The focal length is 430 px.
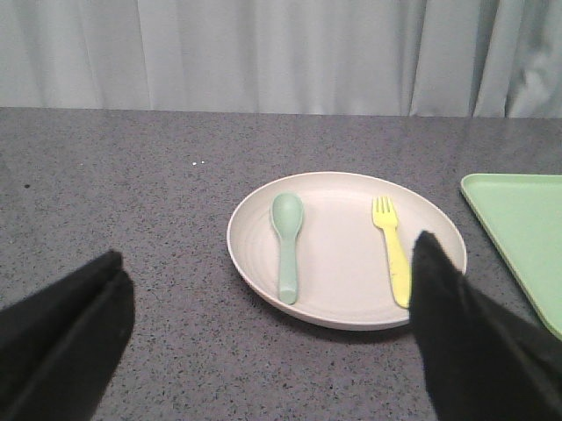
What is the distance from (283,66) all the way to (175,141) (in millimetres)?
215

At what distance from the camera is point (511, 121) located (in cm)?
73.7

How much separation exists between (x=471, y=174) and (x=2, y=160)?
619 millimetres

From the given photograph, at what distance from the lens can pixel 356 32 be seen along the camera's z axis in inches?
26.69

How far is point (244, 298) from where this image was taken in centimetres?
38.5

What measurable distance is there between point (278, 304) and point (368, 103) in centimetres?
48.8

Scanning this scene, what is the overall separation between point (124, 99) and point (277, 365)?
0.561 metres

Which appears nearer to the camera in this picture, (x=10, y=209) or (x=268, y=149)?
(x=10, y=209)

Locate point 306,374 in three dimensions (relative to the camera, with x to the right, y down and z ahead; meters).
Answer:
(0.019, 0.136, 0.322)

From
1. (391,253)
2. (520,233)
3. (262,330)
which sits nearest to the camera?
(262,330)

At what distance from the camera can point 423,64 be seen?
0.701 m

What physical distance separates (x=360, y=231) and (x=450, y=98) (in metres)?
0.392

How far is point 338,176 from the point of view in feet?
1.685

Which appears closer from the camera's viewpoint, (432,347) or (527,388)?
(527,388)

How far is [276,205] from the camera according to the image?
0.471 meters

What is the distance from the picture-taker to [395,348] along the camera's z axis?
34.4 cm

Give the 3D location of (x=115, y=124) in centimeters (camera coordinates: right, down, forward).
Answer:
(-26.6, -10.7, 69.2)

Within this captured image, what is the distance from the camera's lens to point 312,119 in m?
0.727

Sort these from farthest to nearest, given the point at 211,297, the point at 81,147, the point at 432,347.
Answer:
the point at 81,147 > the point at 211,297 > the point at 432,347

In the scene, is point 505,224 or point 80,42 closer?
point 505,224

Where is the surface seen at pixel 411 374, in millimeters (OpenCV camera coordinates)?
(97, 137, 324)

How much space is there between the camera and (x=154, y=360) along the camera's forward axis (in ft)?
1.081

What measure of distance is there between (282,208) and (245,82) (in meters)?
0.326
